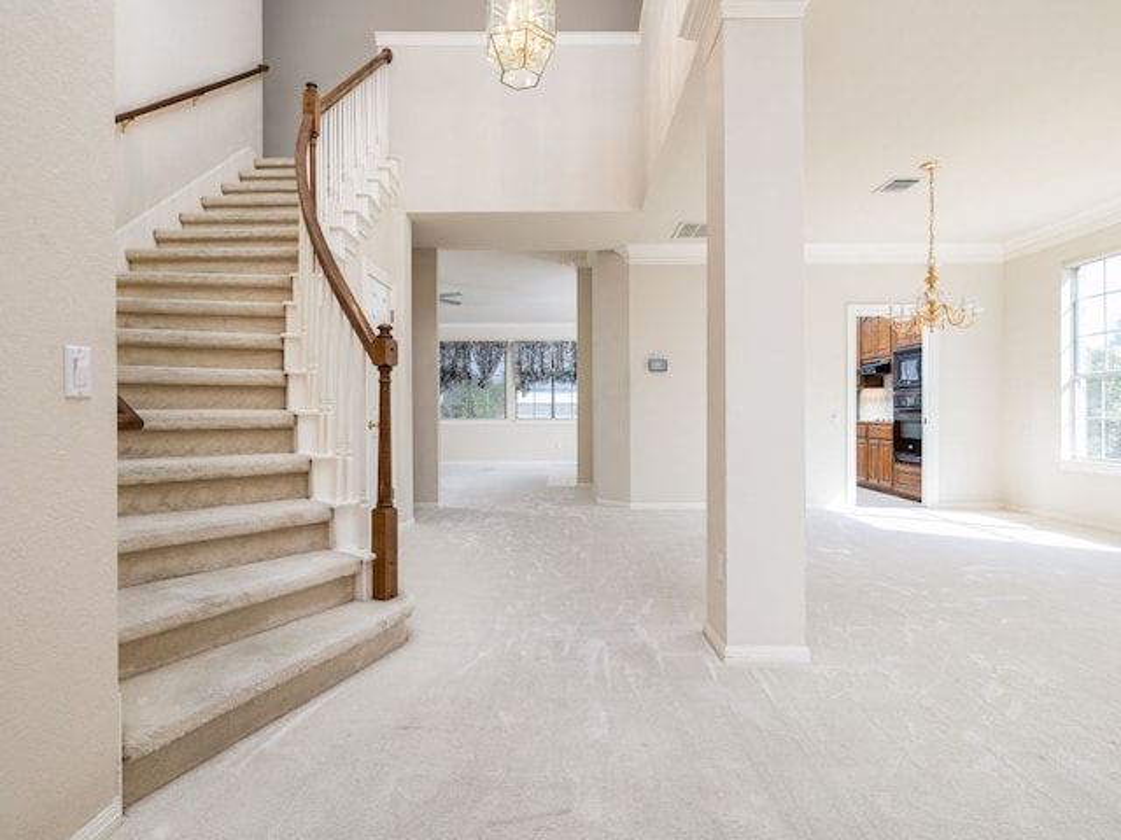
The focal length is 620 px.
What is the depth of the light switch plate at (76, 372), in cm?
136.8
